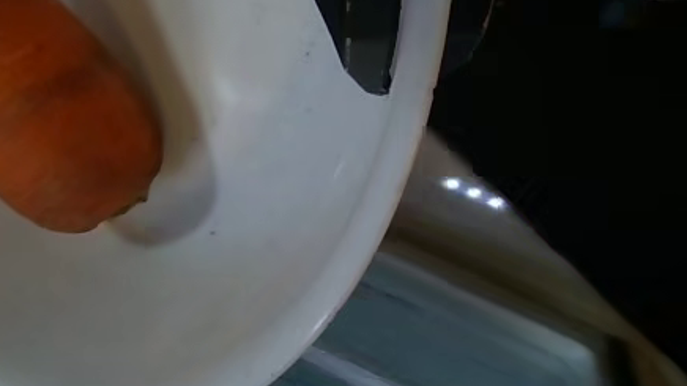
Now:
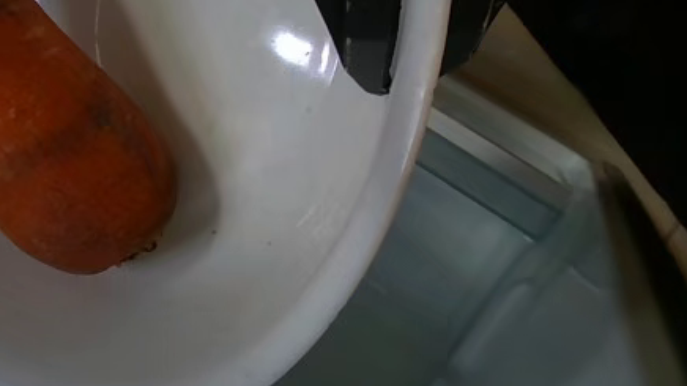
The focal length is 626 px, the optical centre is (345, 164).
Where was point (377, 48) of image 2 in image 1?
on the gripper
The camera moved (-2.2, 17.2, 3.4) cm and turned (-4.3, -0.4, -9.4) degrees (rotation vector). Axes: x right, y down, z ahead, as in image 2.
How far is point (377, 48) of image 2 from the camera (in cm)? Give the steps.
Match in image 1: it moves with the camera, so can't triangulate
Estimated depth ≈ 8.0 cm
